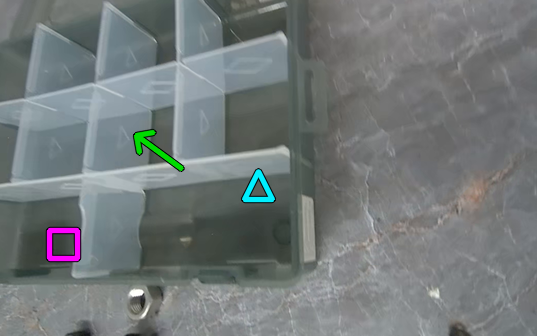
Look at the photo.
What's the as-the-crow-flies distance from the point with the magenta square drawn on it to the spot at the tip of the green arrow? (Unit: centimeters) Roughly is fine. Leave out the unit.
12

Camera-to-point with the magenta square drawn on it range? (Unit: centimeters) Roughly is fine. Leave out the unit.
33

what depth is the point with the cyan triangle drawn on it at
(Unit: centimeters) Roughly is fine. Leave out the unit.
26

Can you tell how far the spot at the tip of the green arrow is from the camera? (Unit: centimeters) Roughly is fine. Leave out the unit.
30

